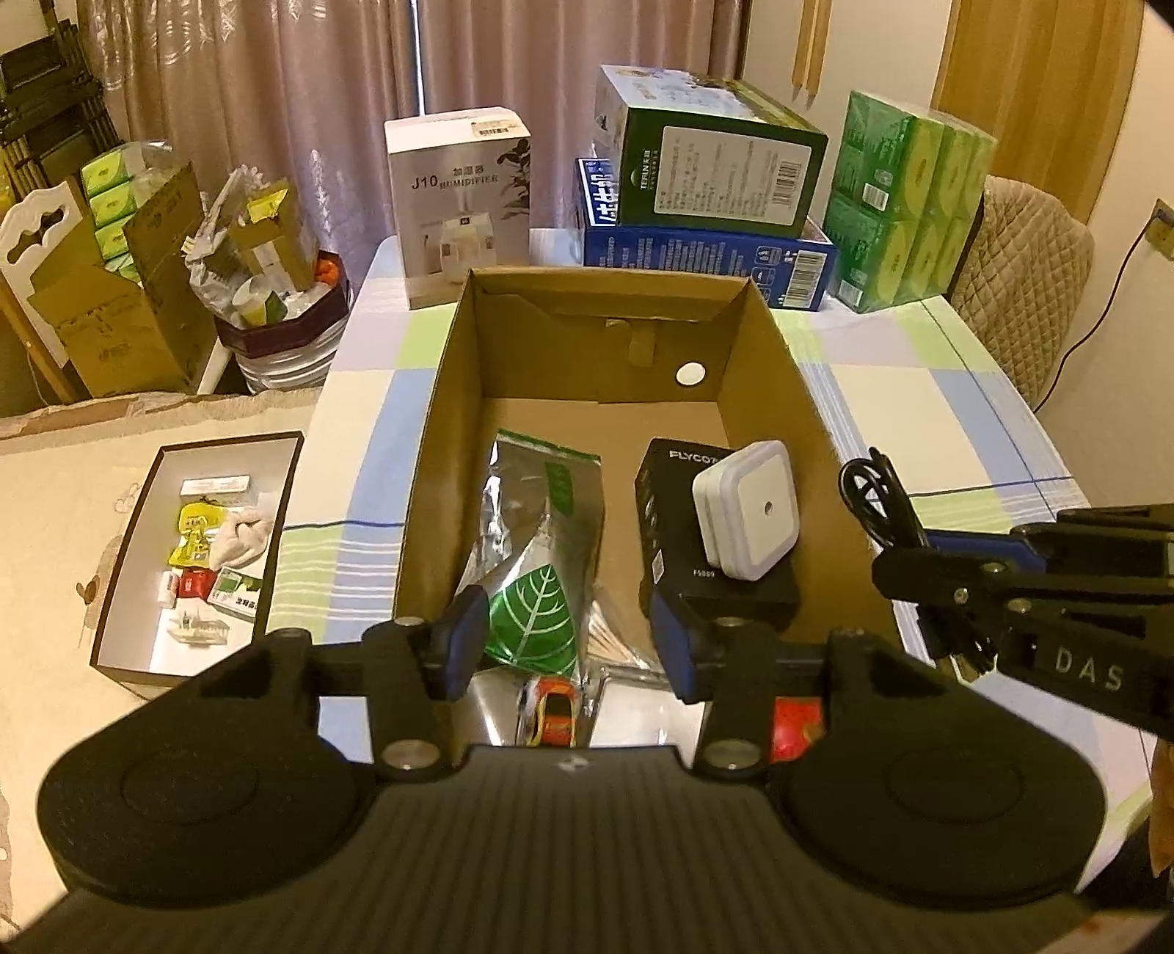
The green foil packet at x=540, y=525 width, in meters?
Roughly 0.078 m.
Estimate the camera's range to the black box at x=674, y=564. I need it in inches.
Roughly 11.6 in.
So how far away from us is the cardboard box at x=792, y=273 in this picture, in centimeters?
Roughly 54.7 cm.
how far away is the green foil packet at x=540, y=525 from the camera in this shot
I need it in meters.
Roughly 0.321 m.
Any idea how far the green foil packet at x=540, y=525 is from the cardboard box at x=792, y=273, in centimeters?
Roughly 42.6 cm.
